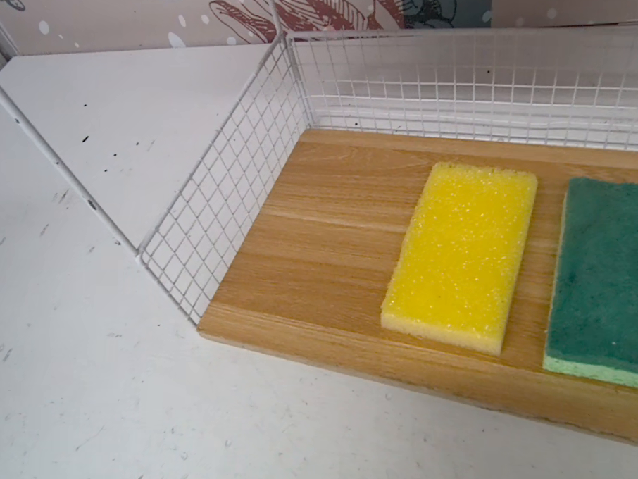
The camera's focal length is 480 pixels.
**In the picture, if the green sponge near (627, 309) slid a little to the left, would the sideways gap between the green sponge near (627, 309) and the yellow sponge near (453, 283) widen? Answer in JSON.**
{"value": "no"}

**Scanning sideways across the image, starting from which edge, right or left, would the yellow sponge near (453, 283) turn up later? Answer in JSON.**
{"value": "left"}

